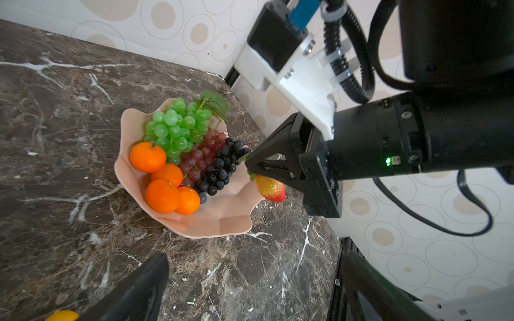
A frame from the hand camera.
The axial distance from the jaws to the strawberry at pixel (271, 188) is 12.1 cm.
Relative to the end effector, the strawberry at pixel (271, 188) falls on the right.
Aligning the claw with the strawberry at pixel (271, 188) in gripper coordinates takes 2.2 cm right and 4.1 cm down.
